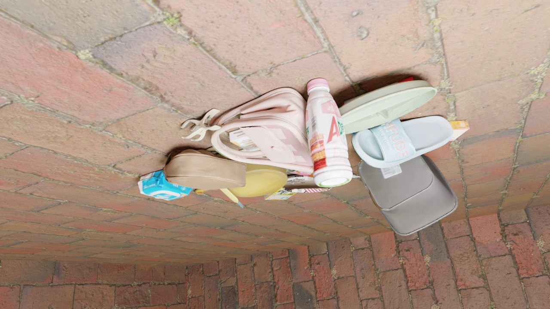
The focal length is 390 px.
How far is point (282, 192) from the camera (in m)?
1.369
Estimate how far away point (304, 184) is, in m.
1.231
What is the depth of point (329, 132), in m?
0.676
